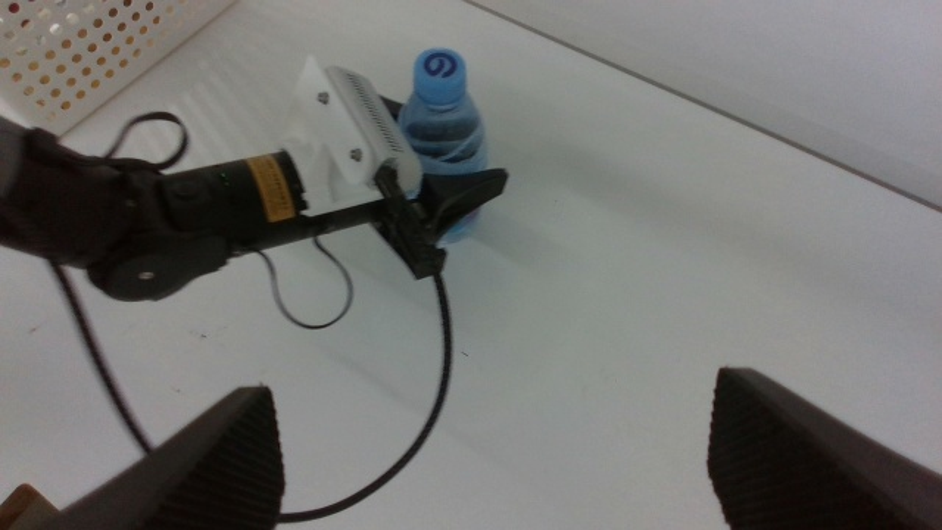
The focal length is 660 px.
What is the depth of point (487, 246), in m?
0.52
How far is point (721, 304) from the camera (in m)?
0.49
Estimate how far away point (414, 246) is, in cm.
39.1
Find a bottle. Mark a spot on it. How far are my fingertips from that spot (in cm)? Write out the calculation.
Where the fingertips would meet: pixel (501, 447), depth ≈ 11.9 cm
Bottle: pixel (439, 118), depth ≈ 43.1 cm
Ahead = object depth − fingertip depth = 43.1 − 11.9 = 31.2 cm
Right of the fingertips ≈ -2.1 cm
Down from the fingertips ≈ -12.9 cm
Total distance = √(ahead² + right² + down²) = √(31.2² + (-2.1)² + (-12.9)²) = 33.8 cm
